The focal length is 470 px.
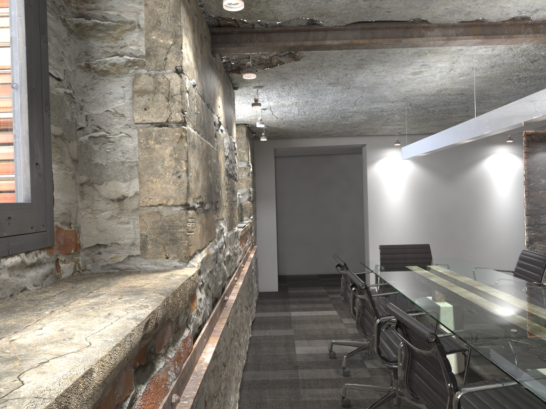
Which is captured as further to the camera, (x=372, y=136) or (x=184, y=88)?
(x=372, y=136)

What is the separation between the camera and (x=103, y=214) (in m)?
1.58

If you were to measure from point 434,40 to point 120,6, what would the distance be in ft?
4.98

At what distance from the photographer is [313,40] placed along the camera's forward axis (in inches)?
93.7

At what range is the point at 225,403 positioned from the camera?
2.43 meters

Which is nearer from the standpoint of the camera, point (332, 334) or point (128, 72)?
point (128, 72)

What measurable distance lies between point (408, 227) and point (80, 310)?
6.04 metres

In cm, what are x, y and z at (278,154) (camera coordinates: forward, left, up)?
(752, -8, 80)

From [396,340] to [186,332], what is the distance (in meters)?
1.78

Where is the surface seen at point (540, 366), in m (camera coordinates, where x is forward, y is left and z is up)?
(1.60, -0.90, -0.55)

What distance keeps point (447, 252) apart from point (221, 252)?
16.5ft

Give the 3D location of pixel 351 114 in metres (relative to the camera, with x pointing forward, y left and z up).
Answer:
(4.85, -0.81, 0.93)

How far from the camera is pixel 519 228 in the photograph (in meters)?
6.60

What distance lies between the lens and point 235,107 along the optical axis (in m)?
4.31

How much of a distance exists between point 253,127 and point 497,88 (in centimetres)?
266

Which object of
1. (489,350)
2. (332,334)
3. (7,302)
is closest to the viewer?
(7,302)

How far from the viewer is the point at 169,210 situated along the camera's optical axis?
5.23ft

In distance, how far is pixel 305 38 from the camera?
7.81 feet

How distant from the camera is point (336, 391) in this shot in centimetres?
317

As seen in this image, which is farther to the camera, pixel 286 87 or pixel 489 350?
pixel 286 87

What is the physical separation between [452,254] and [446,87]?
3.50 meters

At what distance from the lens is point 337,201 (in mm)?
7980

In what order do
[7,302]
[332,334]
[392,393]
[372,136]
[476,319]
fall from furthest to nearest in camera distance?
1. [372,136]
2. [332,334]
3. [392,393]
4. [476,319]
5. [7,302]
